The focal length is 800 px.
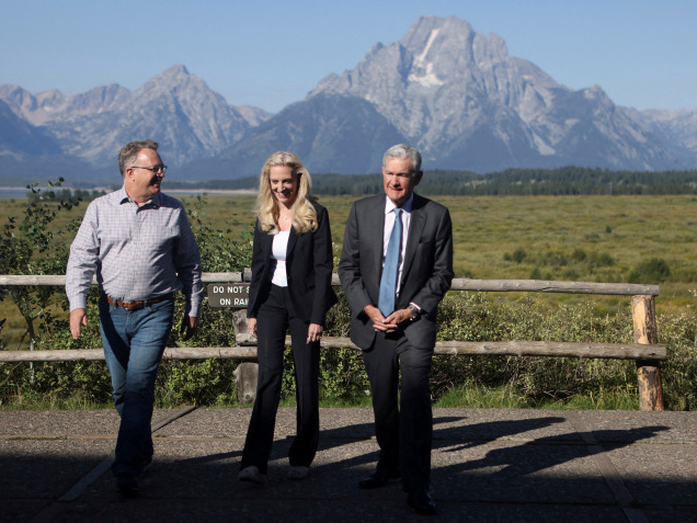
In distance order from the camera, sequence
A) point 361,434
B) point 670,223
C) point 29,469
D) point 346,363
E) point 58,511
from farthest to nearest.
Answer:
1. point 670,223
2. point 346,363
3. point 361,434
4. point 29,469
5. point 58,511

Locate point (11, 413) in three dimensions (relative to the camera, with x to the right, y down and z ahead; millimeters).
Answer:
(-2649, 1198, 6316)

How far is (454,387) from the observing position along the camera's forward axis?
23.8 feet

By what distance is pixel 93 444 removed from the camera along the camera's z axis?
17.4 feet

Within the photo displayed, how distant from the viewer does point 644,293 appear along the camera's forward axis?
6449 mm

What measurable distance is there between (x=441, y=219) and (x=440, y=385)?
3.50 meters

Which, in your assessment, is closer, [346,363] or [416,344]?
[416,344]

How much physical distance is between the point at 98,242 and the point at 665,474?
11.4 ft

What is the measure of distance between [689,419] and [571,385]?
136cm

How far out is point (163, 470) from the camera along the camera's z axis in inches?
185

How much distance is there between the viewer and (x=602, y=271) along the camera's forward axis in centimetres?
3613

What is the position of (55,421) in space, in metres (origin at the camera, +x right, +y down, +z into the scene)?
(-2.19, 1.19, 6.00)

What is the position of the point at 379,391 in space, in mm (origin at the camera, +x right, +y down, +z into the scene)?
(166, 694, 4273)

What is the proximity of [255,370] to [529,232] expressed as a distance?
60.0 m

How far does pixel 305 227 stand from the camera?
4352 mm

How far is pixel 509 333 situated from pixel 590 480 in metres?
3.30

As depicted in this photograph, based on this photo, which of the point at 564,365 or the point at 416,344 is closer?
the point at 416,344

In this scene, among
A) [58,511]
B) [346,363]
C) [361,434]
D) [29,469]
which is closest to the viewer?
[58,511]

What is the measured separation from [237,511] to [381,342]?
3.67 ft

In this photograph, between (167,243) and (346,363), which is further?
(346,363)

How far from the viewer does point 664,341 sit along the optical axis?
753cm

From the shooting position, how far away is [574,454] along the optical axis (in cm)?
507

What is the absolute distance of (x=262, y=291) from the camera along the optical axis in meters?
4.45
